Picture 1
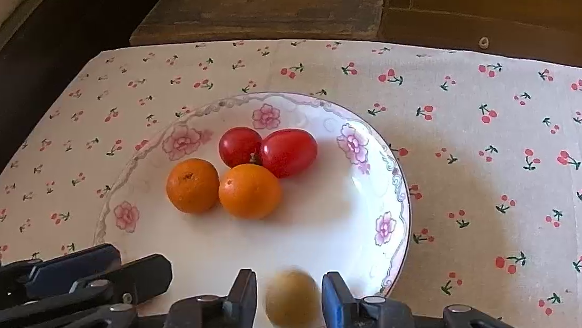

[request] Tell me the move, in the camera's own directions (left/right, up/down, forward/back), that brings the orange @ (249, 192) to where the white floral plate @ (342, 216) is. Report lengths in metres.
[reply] right by 0.054; down by 0.014; forward by 0.005
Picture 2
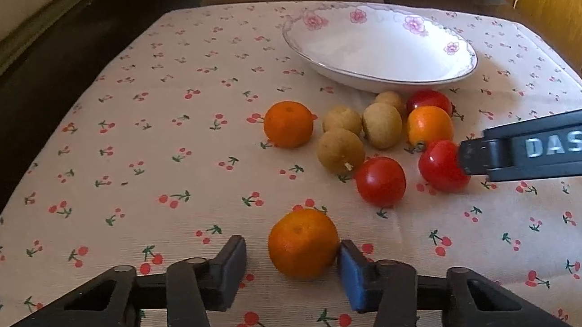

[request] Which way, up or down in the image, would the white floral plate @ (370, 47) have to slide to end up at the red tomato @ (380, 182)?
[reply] down
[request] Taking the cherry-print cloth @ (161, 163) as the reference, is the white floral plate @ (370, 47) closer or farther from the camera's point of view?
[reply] farther
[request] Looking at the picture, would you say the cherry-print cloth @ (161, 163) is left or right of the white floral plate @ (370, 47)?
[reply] left
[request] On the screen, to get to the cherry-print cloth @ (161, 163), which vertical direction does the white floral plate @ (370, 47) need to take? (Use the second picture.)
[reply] down
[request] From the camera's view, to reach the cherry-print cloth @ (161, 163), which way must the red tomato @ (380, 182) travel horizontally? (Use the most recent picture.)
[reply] left
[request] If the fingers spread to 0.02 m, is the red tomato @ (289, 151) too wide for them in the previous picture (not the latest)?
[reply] yes
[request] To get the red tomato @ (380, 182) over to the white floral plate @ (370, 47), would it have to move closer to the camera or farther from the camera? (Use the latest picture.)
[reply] farther
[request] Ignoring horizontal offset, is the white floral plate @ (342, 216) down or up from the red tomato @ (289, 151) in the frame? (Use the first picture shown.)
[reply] down
